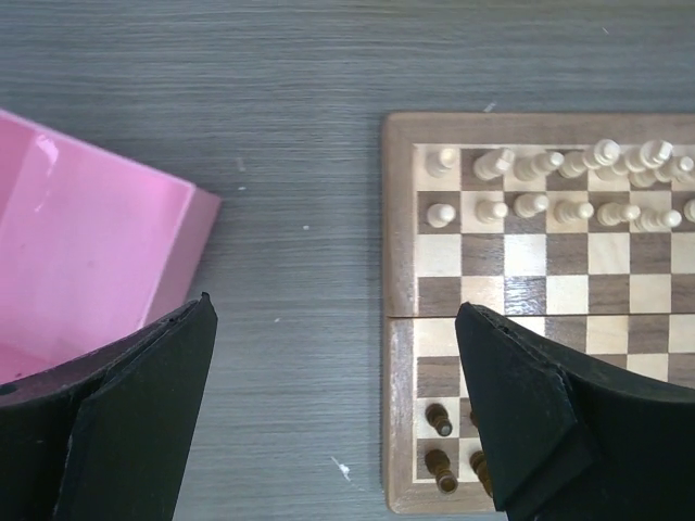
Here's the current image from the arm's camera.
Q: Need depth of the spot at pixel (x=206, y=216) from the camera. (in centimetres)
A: About 29.2 centimetres.
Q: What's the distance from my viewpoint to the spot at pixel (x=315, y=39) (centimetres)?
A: 31.5 centimetres.
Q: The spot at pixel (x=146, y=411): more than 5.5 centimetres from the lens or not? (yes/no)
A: yes
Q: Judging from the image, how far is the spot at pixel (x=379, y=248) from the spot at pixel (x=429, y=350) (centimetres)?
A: About 8.3 centimetres apart.
